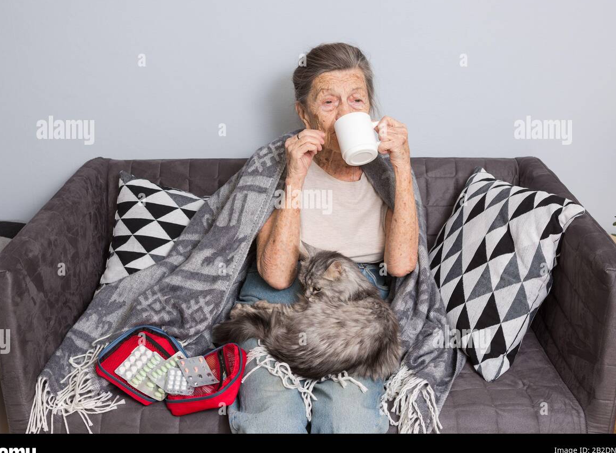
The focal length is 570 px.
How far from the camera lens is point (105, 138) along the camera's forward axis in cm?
235

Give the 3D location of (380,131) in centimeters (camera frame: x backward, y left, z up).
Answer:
(-167, -21, 28)

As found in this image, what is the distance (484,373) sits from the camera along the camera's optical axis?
1.65 meters

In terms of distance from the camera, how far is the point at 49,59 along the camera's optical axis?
2250mm

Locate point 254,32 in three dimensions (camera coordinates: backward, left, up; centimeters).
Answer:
(-220, 21, 75)

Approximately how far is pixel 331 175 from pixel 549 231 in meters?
0.70

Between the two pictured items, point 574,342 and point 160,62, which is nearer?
point 574,342

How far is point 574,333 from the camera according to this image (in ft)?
5.25

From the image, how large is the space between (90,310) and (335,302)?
0.81m

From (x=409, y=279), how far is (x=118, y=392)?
37.0 inches

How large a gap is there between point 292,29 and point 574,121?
3.90 ft

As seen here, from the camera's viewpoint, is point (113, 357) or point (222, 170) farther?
point (222, 170)

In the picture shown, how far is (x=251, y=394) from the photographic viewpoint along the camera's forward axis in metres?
1.53

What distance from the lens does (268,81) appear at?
2.25 metres

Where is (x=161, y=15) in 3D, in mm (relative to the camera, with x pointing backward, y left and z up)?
(-2193, 568, 816)

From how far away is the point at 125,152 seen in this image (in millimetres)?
2366

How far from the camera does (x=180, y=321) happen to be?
5.89 ft

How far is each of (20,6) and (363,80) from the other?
1.40 meters

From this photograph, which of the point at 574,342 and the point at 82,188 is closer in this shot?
the point at 574,342

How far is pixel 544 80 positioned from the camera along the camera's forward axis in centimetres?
225

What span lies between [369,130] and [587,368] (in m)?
0.87
